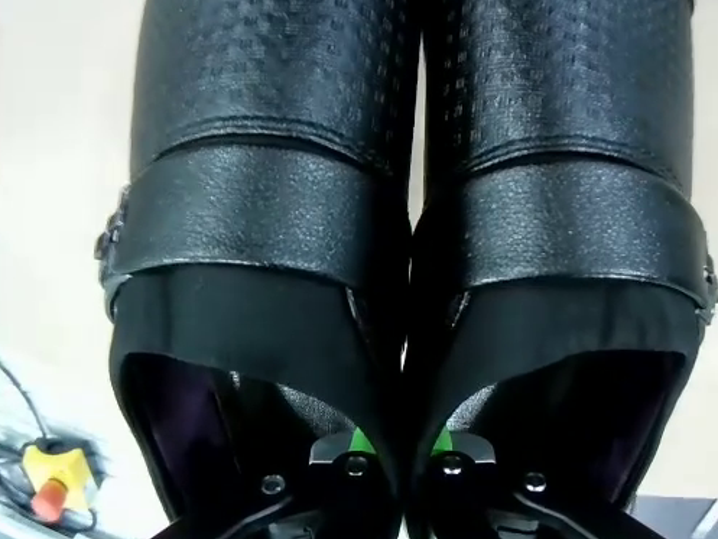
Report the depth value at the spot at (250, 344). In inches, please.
3.6
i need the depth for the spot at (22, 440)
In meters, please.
0.582
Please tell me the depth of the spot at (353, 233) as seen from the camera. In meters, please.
0.101
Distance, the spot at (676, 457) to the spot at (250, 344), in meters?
0.370
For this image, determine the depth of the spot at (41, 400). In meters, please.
0.556
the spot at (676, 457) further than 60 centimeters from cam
No
